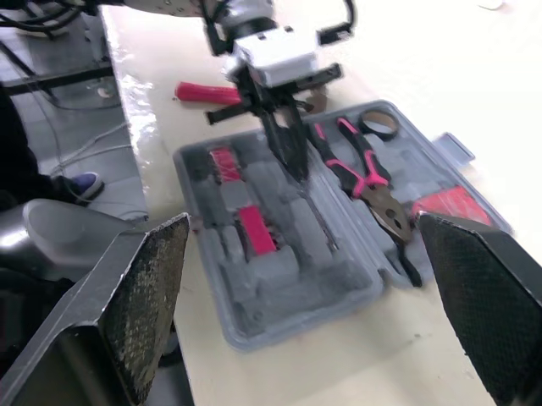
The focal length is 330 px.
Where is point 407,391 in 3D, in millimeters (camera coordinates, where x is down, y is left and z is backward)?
(123, -88, -214)

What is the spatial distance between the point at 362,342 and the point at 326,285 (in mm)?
46

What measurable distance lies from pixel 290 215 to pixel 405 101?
234 mm

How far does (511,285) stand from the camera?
6.3 cm

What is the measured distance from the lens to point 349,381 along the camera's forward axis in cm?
21.7

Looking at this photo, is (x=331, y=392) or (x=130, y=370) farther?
(x=331, y=392)

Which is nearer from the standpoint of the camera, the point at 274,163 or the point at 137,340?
the point at 137,340

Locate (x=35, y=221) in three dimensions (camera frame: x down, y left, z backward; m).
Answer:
(0.019, 0.243, -0.340)

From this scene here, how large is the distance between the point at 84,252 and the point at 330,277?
274mm

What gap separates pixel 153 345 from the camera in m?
0.07

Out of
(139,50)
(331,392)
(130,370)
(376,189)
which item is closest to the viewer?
(130,370)

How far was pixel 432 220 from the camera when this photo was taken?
0.09 metres

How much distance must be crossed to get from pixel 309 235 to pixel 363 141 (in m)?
0.12

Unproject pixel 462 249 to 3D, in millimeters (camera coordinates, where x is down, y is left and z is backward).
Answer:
(11, -45, -78)

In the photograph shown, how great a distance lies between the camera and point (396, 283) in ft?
0.81

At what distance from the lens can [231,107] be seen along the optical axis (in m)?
0.29

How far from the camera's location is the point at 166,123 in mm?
373

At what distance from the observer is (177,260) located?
9.2 cm

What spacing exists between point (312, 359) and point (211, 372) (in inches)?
2.69

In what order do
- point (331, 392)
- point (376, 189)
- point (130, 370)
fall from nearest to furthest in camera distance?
point (130, 370)
point (331, 392)
point (376, 189)

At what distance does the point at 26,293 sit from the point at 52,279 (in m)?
0.05

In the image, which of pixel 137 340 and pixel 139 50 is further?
pixel 139 50

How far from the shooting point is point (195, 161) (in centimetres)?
32.0
